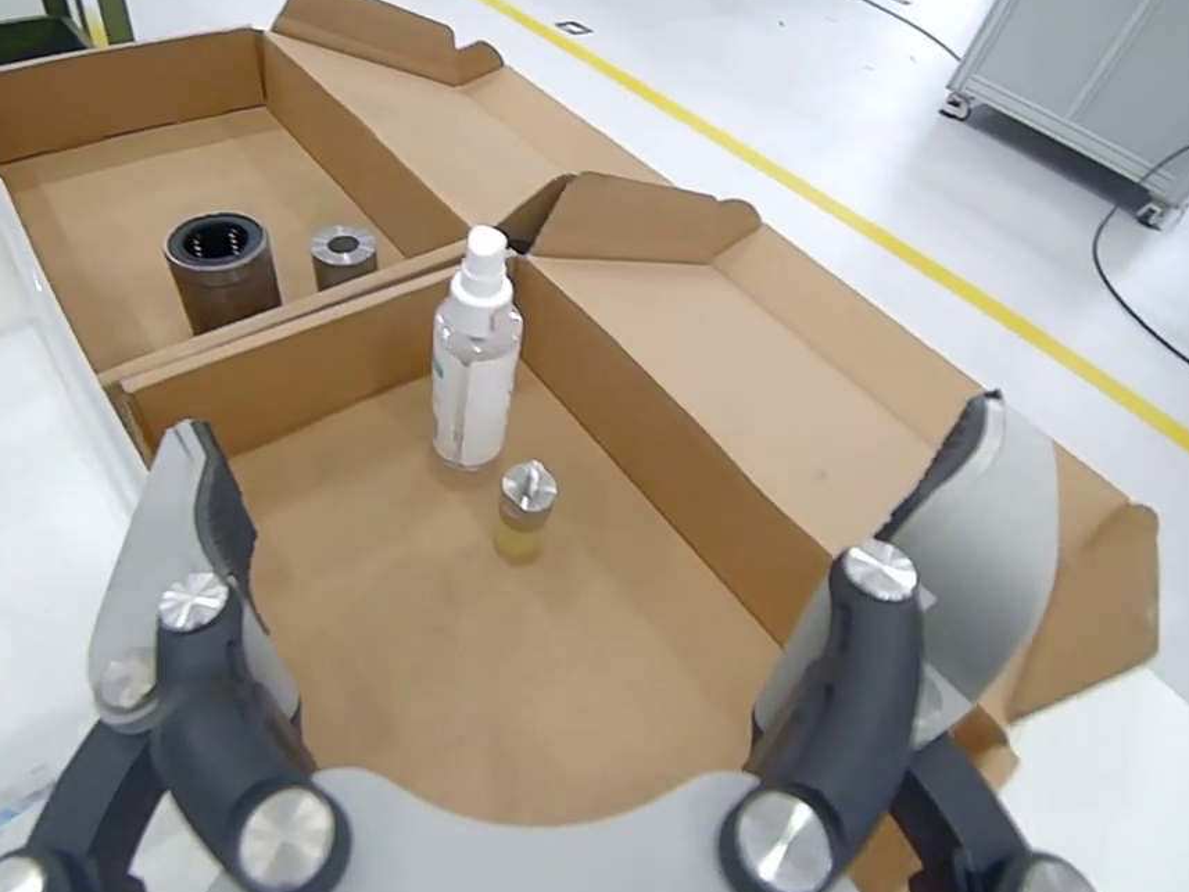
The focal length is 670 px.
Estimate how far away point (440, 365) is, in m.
0.316
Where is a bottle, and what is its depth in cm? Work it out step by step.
Position in the image: (480, 329)
Opposite edges: (433, 348), (519, 348)
Size in pixels = 519 - 433 = 86 px
Physical size: about 4.0 cm
Distance from the camera = focal length * physical size / size in pixels = 670 * 4.0 / 86 = 31.2 cm
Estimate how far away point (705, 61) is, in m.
2.487
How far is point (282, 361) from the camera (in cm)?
33.0
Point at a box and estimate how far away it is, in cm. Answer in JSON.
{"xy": [727, 415], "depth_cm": 34.4}
